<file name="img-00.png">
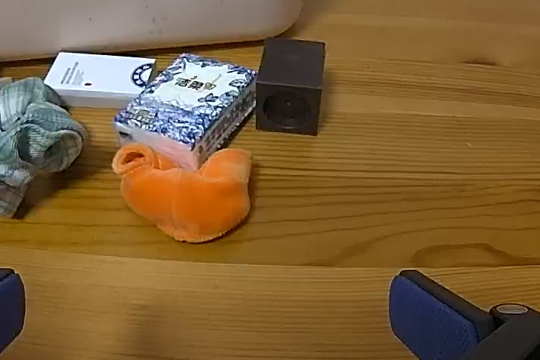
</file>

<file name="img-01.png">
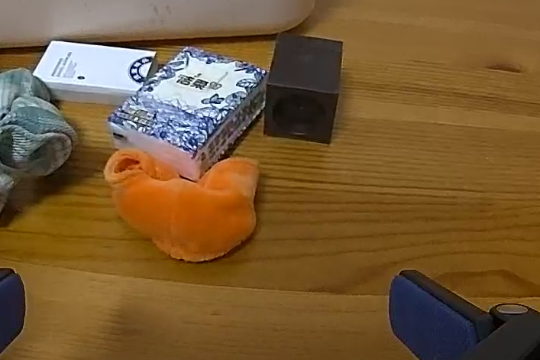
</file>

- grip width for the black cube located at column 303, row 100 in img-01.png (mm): 31
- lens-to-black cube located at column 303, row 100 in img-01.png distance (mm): 242
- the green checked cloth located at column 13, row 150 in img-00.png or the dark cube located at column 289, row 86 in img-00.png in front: green checked cloth
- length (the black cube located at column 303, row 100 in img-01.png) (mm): 48
